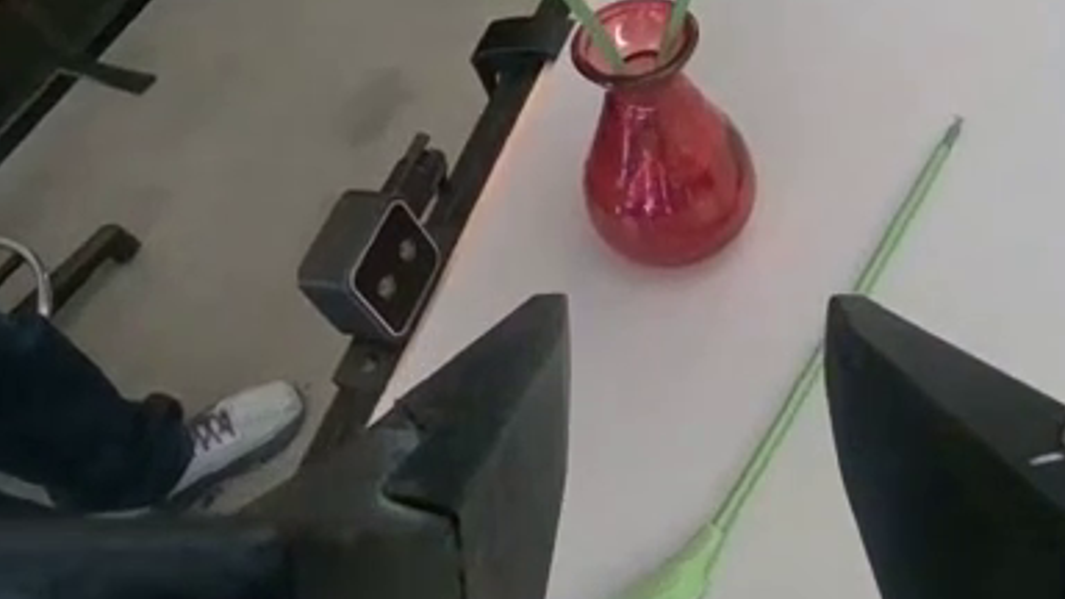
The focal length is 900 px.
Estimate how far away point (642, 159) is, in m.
0.33
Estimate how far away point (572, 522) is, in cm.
30.8
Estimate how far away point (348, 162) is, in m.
1.62
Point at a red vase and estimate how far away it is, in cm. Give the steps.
Position in the image: (667, 165)
Endpoints: (596, 136), (734, 125)
Apparent size = √((734 − 596)² + (136 − 125)²) = 138 px
Real size ≈ 5.4 cm
Distance = focal length × real size / apparent size = 900 × 5.4 / 138 = 35.2 cm
